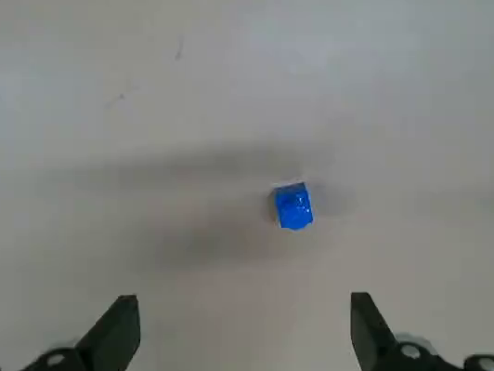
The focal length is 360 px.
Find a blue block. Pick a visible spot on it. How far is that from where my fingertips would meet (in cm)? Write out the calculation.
Where the fingertips would meet: at (248, 296), depth ≈ 15.6 cm
Blue block: at (292, 198), depth ≈ 33.6 cm
Ahead = object depth - fingertip depth = 33.6 - 15.6 = 18.0 cm
Right of the fingertips ≈ 3.1 cm
Down from the fingertips ≈ -2.8 cm
Distance = √(ahead² + right² + down²) = √(18.0² + 3.1² + (-2.8)²) = 18.5 cm
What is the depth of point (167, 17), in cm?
33.3
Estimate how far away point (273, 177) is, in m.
0.361
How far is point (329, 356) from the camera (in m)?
0.398
